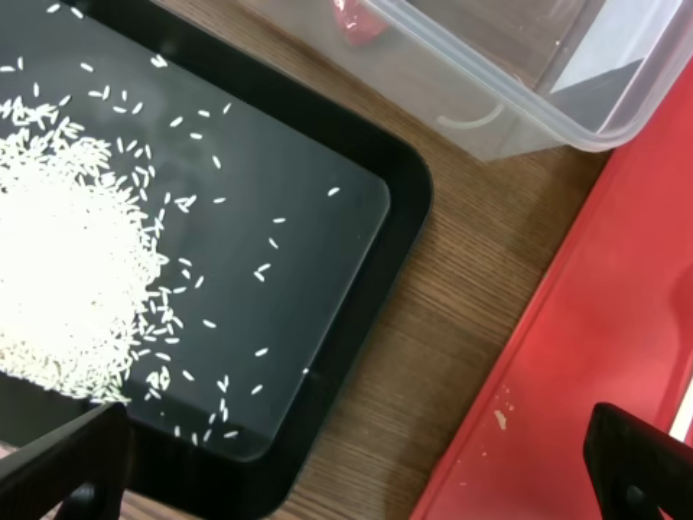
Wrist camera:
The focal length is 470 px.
<question>What's the range from the camera to point <275, 343>? Reply in plain English.</question>
<answer>Its depth is about 24.2 cm.</answer>
<question>Tell me: point <651, 483> or point <123, 174>, which is nearer the camera? Reply in plain English.</question>
<answer>That would be point <651, 483>.</answer>
<question>Give me the direct distance from point <290, 436> to point <275, 343>. Reply in plain English.</question>
<answer>About 4.7 cm, straight-line.</answer>
